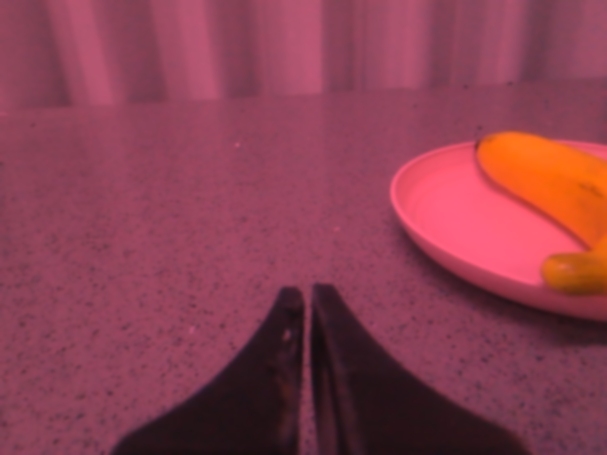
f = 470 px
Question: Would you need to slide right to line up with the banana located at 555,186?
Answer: Yes.

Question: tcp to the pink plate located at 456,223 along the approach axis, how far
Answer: 183 millimeters.

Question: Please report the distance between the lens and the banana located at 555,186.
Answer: 278 millimeters.

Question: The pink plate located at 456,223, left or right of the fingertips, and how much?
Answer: Right 102 millimeters.

